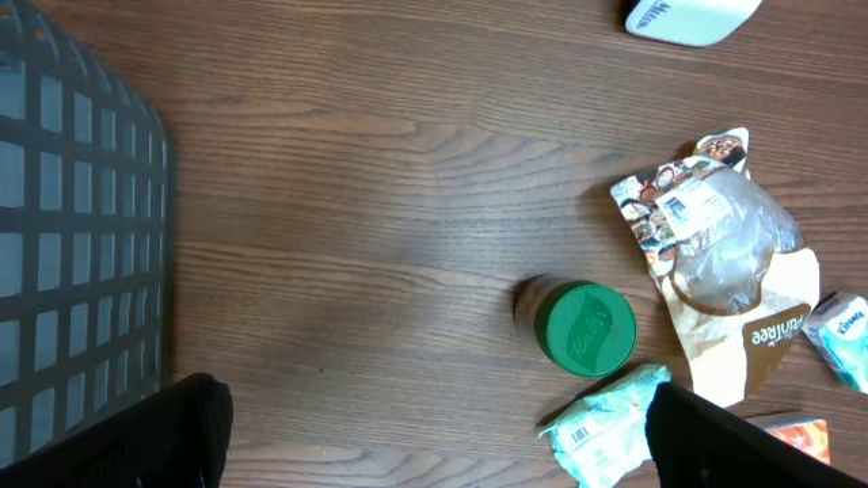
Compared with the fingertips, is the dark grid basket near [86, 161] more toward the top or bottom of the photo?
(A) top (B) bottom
(A)

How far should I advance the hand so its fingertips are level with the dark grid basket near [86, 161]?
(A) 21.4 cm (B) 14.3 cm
(B)

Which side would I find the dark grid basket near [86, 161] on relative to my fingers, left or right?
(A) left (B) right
(A)

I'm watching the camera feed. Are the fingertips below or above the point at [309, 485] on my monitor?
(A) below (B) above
(B)

